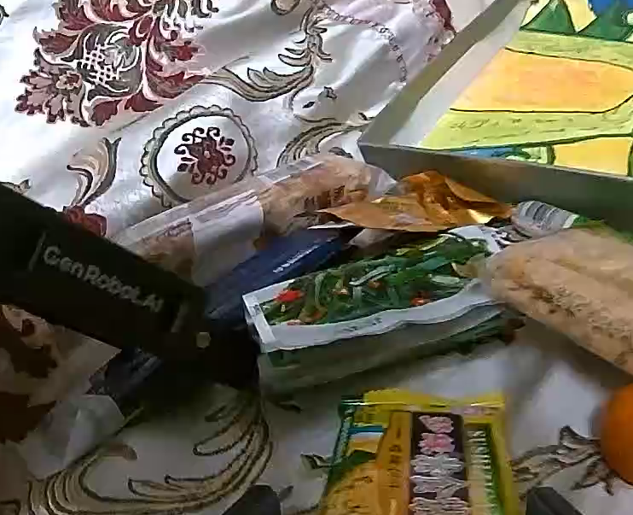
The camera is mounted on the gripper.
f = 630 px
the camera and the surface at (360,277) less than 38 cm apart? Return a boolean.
true
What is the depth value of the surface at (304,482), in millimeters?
About 179 mm from the camera.
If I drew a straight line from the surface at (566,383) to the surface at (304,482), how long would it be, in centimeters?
Somewhere around 9.7 cm.
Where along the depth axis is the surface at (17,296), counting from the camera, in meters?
Maybe 0.131 m.
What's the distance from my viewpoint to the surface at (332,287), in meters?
It's roughly 0.226 m from the lens.
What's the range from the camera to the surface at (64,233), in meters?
The surface at (64,233) sits about 0.135 m away.
